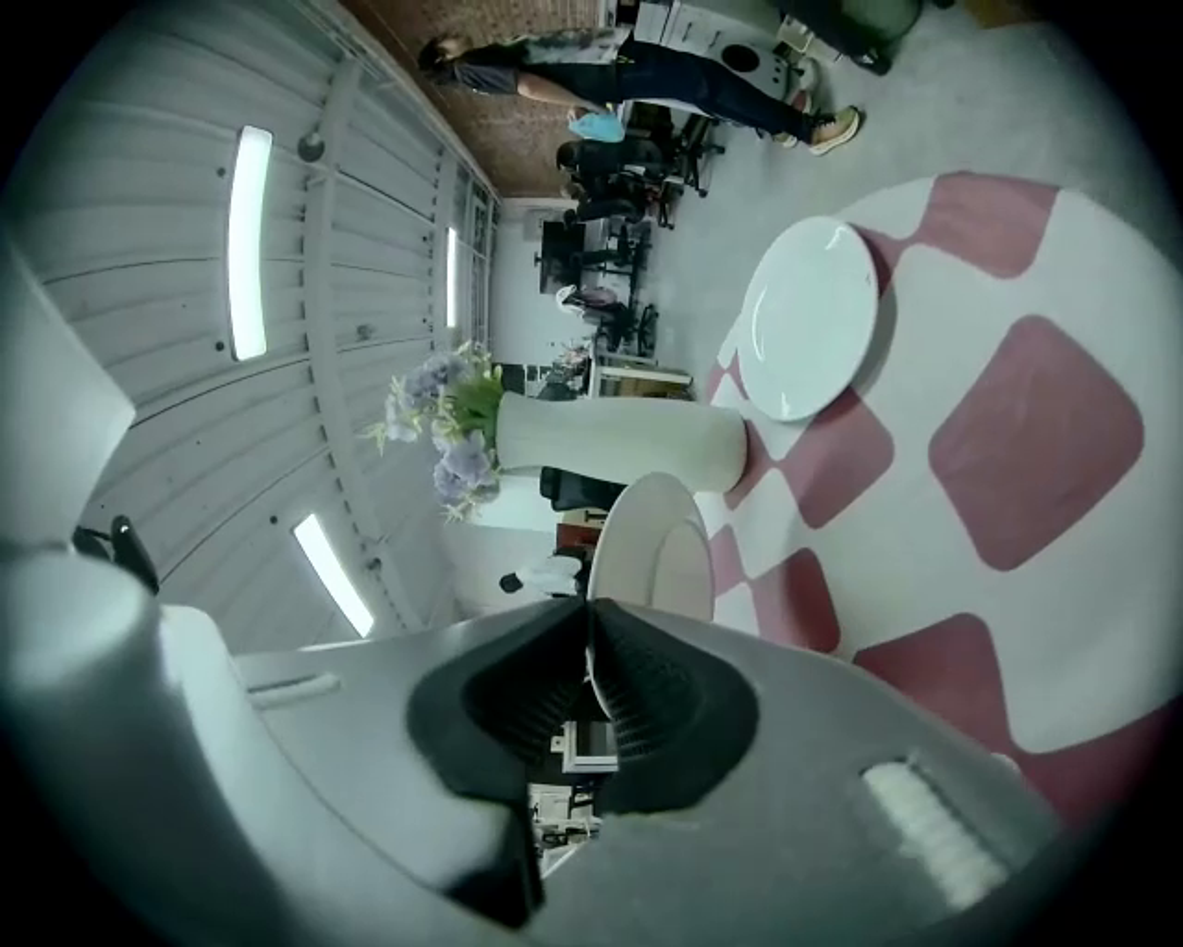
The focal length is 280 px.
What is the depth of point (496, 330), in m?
4.419
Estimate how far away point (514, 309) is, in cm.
426.3
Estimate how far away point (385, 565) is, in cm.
249.3
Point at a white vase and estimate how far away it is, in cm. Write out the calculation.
Position in the image: (605, 439)
Edge pixels: (498, 426), (745, 451)
Span in pixels = √((745 - 498)² + (451 - 426)²) = 248 px
Physical span ≈ 22.6 cm
Depth = focal length · physical span / span in pixels = 280 · 22.6 / 248 = 25.5 cm
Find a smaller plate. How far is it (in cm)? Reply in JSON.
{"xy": [810, 304], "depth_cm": 14.4}
